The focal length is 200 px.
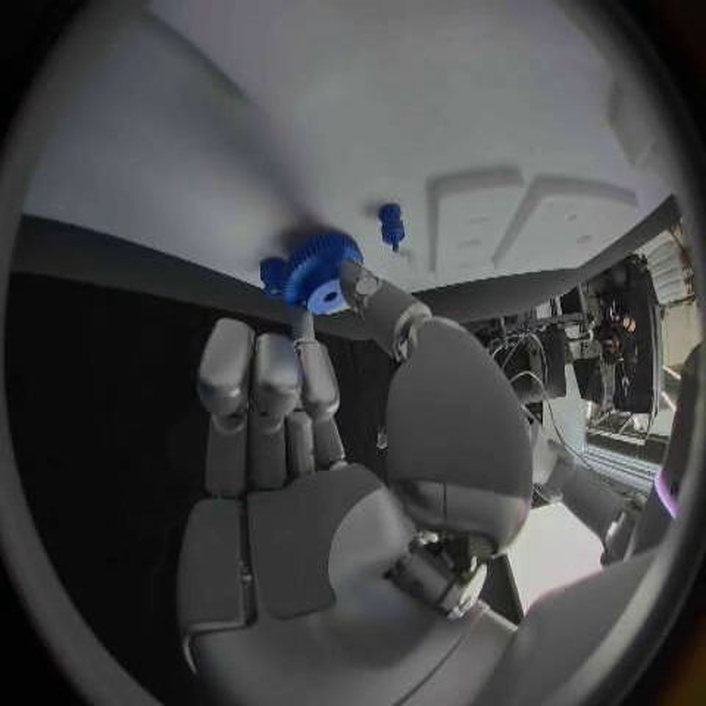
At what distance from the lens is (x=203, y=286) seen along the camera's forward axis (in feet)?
0.542

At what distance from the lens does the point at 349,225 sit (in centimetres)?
11.9

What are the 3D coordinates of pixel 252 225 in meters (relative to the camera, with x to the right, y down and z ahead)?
(-0.057, -0.061, 0.103)

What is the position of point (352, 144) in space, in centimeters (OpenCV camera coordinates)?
(0.2, -6.9, 6.6)

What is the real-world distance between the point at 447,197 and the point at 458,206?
0.011 meters

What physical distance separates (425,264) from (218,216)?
174 mm

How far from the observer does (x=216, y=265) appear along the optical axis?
0.432 feet

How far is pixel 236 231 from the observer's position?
0.104 metres

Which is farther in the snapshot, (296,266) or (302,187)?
(296,266)

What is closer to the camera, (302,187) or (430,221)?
(302,187)

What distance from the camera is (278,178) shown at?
0.252 ft

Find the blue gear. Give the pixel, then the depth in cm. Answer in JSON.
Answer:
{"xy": [316, 271], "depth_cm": 12.7}

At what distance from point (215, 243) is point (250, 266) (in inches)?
1.57

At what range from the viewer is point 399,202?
0.330ft

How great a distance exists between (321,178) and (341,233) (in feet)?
0.147

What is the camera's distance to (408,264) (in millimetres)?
178

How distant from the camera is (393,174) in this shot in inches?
3.20

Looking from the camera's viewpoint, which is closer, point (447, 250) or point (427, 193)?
point (427, 193)
